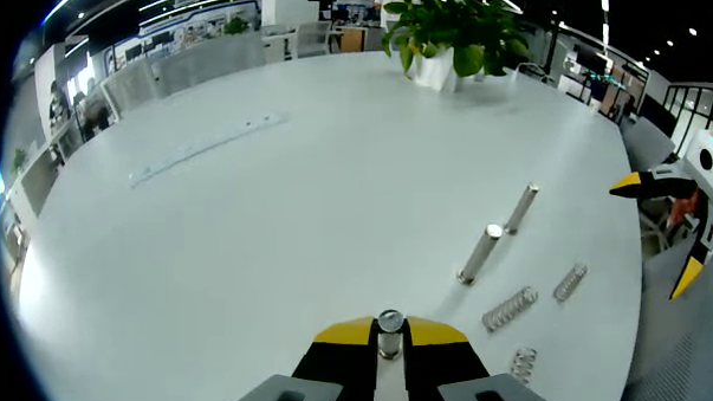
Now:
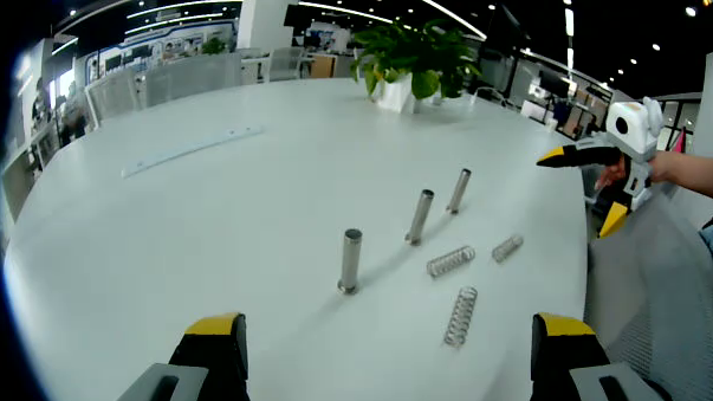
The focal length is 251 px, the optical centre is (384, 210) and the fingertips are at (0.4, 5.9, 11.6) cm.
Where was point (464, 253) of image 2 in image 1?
[525, 298]
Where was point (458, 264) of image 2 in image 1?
[518, 310]
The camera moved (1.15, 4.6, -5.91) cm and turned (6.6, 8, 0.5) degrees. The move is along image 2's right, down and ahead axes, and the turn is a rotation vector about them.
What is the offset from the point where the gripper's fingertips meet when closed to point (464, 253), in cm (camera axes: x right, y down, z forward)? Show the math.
Same point in image 1: (525, 298)
Lens distortion: too large to triangulate
Depth ≈ 23.1 cm
Right of the camera ≈ 7.7 cm
Down from the camera ≈ 4.2 cm
From the fingertips = (right, down, depth) − fingertips = (7.7, 4.2, 23.1) − (0.4, 5.9, 11.6) = (7.3, -1.7, 11.5) cm
Between the fingers? no
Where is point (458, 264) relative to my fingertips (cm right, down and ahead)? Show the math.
Same point in image 1: (518, 310)
Lens distortion: too large to triangulate
Depth ≈ 22.6 cm
Right of the camera ≈ 7.0 cm
Down from the camera ≈ 5.1 cm
From the fingertips = (right, down, depth) − fingertips = (7.0, 5.1, 22.6) − (0.4, 5.9, 11.6) = (6.6, -0.8, 11.0) cm
Between the fingers? no
